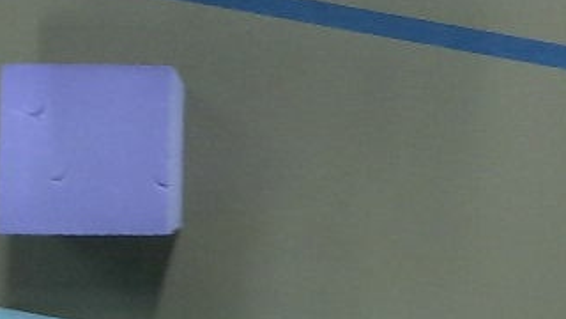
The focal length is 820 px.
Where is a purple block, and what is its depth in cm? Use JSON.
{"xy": [91, 133], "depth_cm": 28.6}
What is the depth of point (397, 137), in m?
0.348
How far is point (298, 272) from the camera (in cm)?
34.6
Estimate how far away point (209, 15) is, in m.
0.349
